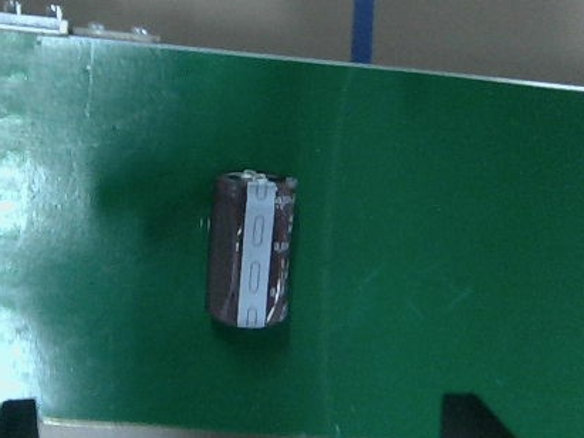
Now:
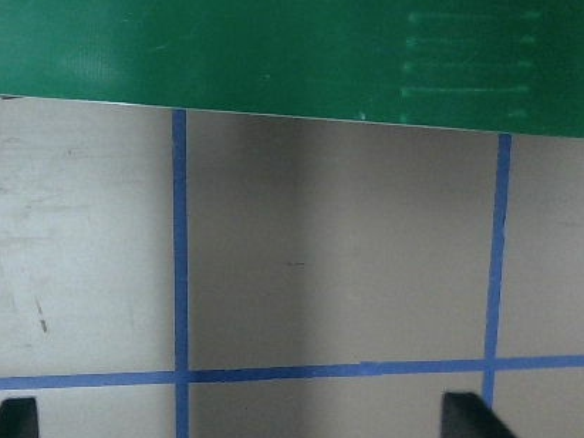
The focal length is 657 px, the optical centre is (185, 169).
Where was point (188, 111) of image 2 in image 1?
hidden
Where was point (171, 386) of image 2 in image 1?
out of view
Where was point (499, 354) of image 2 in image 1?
out of view
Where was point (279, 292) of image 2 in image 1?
out of view
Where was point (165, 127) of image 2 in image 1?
hidden
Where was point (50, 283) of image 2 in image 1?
out of view
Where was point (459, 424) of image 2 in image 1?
on the gripper
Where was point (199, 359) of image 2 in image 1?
out of view
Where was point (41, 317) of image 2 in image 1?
out of view
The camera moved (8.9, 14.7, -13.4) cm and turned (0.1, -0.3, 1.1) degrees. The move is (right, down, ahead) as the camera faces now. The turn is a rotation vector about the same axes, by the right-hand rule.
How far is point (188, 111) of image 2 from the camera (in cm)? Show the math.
In image 1: hidden, so can't triangulate
Depth ≈ 47.4 cm
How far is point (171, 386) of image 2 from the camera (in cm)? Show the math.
In image 1: out of view, so can't triangulate
Depth ≈ 50.5 cm
